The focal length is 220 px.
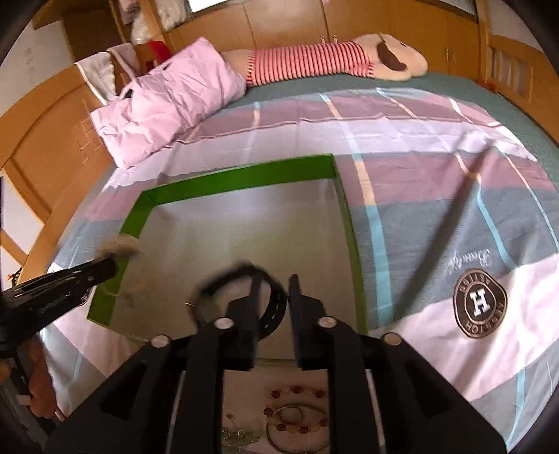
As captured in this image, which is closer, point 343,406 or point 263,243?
point 343,406

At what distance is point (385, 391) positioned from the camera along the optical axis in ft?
0.152

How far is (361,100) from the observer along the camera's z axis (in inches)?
19.14

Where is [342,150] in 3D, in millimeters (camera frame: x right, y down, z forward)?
(117, -136, 353)

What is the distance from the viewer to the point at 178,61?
21.37 inches

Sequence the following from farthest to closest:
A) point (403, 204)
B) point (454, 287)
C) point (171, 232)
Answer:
point (171, 232) > point (403, 204) > point (454, 287)

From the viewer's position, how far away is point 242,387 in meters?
0.161

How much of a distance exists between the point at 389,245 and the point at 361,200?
2.99 inches

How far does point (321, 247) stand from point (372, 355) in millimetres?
183

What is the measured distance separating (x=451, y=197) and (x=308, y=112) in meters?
0.394

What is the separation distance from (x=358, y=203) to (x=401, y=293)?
0.436 feet

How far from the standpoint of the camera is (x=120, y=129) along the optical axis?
516 millimetres

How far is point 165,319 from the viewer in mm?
219

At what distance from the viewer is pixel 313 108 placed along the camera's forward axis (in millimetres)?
503

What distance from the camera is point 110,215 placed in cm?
40.5

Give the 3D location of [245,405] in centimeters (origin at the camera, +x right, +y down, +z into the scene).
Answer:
(-2.9, 16.7, 14.8)

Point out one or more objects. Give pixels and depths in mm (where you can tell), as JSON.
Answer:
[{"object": "blurred black watch", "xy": [241, 290], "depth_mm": 225}, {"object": "metal ring", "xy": [297, 415]}]

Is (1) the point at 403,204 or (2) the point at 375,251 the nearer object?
(2) the point at 375,251
